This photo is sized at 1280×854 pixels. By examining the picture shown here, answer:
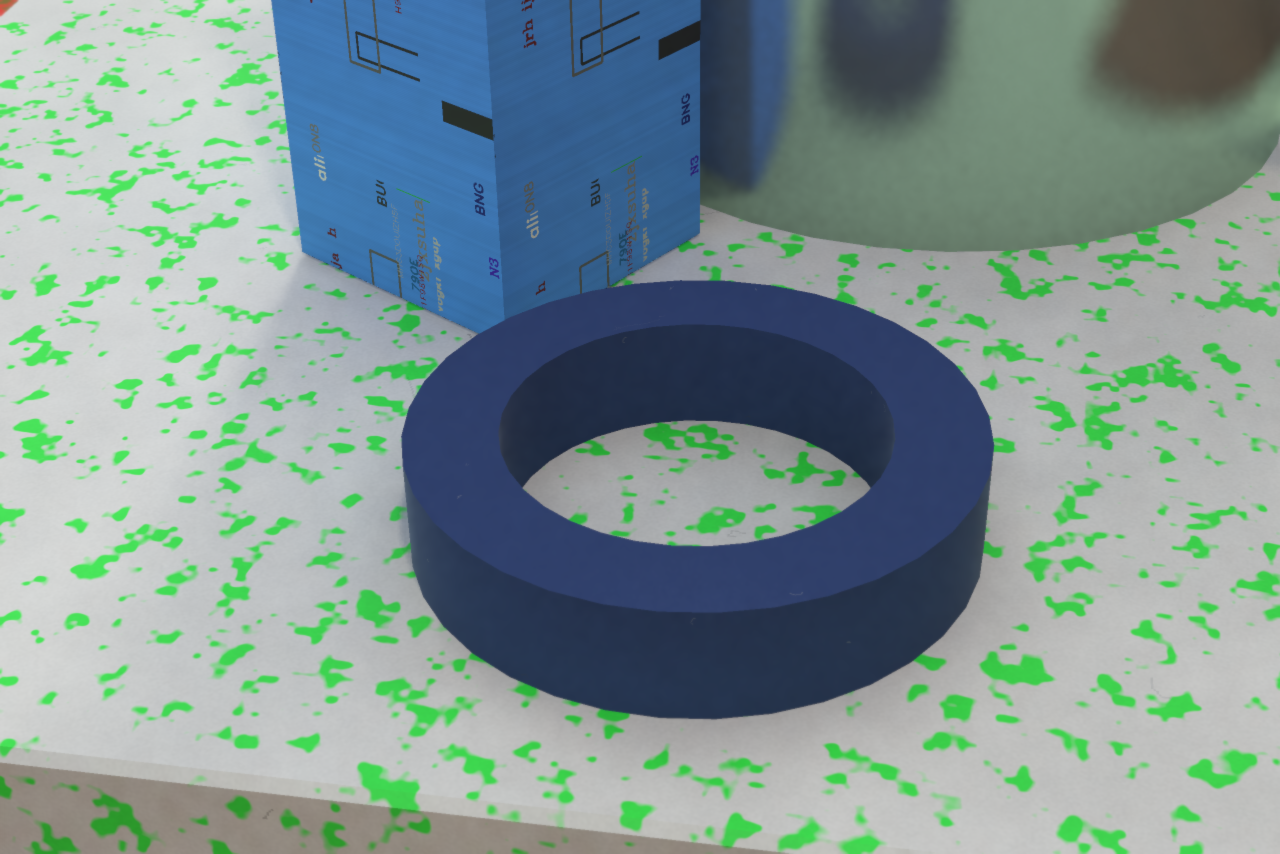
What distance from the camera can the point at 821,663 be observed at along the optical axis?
0.349 metres

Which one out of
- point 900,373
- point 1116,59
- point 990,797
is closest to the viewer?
point 990,797

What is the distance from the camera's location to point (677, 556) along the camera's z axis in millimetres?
350

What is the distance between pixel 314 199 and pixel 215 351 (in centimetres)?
4.8

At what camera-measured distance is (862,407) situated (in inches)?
15.84

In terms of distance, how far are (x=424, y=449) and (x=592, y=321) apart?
0.056m

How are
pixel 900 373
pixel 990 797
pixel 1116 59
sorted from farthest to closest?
pixel 1116 59 → pixel 900 373 → pixel 990 797

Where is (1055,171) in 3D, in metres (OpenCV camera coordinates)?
(0.099, -0.061, 0.478)

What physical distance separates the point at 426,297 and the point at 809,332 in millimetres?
101

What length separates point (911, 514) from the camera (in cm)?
36.0

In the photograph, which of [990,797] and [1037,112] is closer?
[990,797]

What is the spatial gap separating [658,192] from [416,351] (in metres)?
0.071

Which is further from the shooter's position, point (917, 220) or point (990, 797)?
point (917, 220)

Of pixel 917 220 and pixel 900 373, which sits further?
pixel 917 220

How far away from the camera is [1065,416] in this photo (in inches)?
16.87

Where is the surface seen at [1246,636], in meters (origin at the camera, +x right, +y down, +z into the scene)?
(0.111, 0.038, 0.367)

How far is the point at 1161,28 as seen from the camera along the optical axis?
464 mm

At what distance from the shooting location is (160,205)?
20.31 inches

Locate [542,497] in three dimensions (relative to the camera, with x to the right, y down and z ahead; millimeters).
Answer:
(-20, 14, 407)

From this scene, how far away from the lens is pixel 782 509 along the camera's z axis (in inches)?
15.83

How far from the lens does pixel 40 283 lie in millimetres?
483

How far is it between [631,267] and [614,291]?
0.176ft

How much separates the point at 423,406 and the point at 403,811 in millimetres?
88
